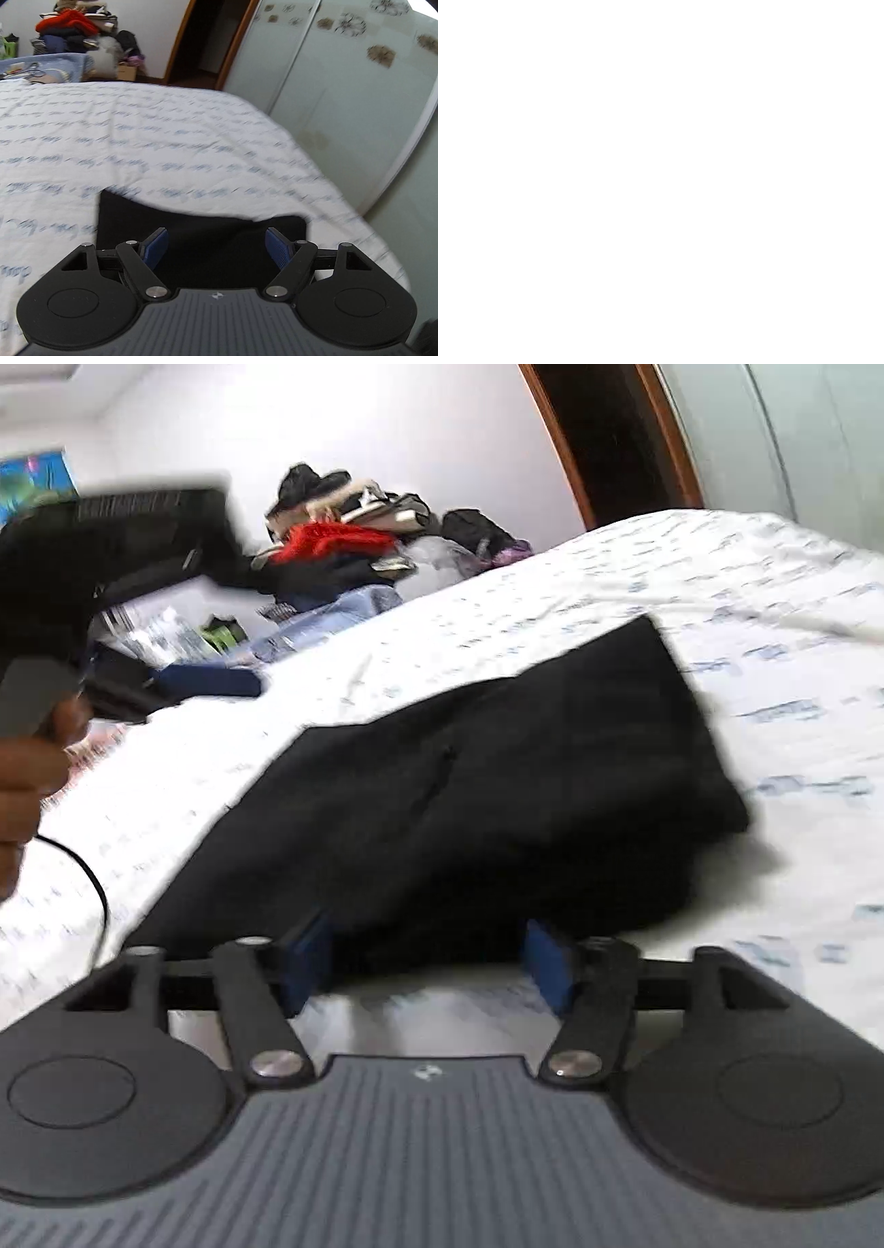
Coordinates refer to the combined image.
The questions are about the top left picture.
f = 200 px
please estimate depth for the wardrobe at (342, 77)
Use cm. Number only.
63.7

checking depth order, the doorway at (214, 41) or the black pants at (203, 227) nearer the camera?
black pants

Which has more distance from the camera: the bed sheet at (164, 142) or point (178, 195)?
bed sheet at (164, 142)

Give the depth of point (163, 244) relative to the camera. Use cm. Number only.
11.8

